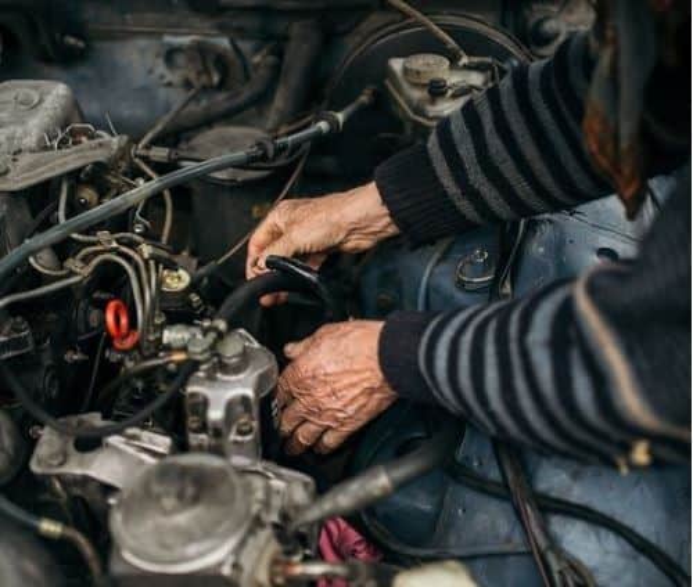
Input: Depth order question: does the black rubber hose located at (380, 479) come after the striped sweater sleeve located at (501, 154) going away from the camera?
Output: no
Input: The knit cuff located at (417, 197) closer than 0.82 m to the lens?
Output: no
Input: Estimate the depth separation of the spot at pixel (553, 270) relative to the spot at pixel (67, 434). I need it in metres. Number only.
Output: 0.22
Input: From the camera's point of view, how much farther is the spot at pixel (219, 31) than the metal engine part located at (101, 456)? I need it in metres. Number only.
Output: 0.53
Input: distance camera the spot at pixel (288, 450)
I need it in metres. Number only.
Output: 1.43
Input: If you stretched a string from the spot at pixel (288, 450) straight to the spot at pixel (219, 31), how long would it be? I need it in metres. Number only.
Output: 0.64
